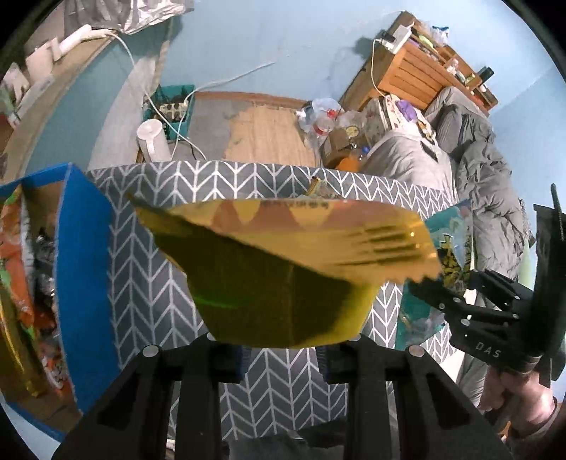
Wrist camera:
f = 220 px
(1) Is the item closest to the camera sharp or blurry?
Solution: Somewhat blurry
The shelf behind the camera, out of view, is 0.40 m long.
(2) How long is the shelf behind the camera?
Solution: The shelf behind the camera is 0.40 m long.
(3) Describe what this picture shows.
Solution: A black gripper holds a shiny yellow and brown packet above a surface with a grey and white herringbone pattern, with a blue bin of colourful packets on the left and another gripper with a teal packet on the right.
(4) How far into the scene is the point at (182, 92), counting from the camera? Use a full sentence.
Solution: The estimated depth of the point at (182, 92) from the camera is 98.1 centimeters.
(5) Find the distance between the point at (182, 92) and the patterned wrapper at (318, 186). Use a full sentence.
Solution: The direct distance between the point at (182, 92) and the patterned wrapper at (318, 186) works out to 125.5 centimeters.
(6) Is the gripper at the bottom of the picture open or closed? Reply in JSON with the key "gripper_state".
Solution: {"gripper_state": "closed"}
